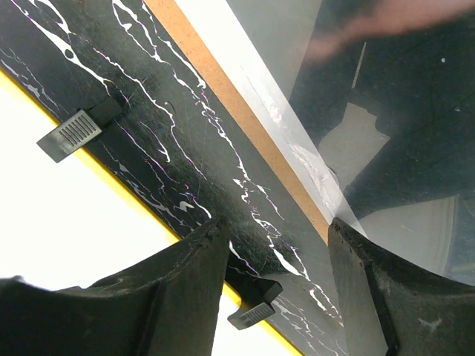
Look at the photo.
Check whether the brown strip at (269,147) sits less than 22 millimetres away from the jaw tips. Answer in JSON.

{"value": false}

